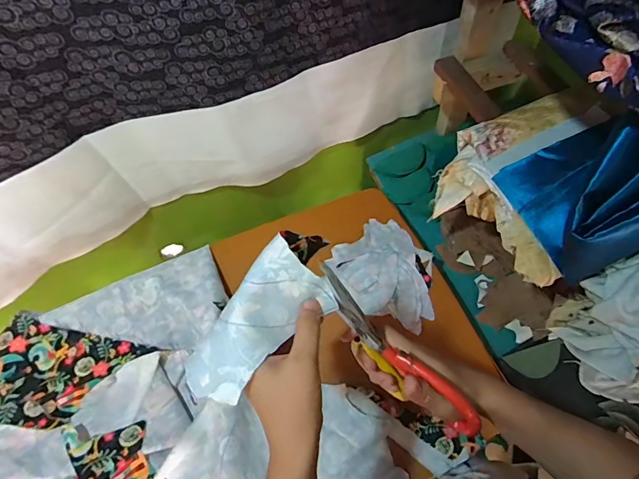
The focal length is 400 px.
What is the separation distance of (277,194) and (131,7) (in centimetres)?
60.6

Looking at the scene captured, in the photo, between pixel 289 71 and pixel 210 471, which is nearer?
pixel 210 471

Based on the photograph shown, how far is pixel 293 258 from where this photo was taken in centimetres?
32.5

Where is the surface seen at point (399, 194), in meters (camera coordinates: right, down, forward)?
(0.179, -0.099, 0.869)

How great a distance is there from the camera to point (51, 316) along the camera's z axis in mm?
705

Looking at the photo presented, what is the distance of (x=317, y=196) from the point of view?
1.128 metres

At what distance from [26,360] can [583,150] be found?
2.816 ft

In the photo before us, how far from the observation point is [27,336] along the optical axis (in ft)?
2.255

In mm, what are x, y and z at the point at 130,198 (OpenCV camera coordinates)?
(-354, -80, 827)

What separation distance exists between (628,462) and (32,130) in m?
0.816

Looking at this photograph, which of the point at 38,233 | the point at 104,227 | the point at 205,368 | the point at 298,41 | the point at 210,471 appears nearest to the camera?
the point at 205,368

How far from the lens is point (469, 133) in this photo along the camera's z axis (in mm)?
566

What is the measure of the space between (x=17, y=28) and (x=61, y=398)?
0.495 meters

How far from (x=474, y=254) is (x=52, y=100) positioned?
0.723 metres

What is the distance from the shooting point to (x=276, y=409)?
29.6 centimetres

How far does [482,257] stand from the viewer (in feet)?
2.504

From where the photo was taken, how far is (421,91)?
2.881ft

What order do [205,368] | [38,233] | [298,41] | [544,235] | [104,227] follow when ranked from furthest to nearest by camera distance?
1. [104,227]
2. [38,233]
3. [298,41]
4. [544,235]
5. [205,368]

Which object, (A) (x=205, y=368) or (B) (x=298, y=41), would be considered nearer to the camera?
(A) (x=205, y=368)

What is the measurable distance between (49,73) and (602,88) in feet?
2.196

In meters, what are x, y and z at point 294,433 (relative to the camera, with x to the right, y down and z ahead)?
(-0.015, 0.136, 0.292)

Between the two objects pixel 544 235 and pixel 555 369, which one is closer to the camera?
pixel 544 235

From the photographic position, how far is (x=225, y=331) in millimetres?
312
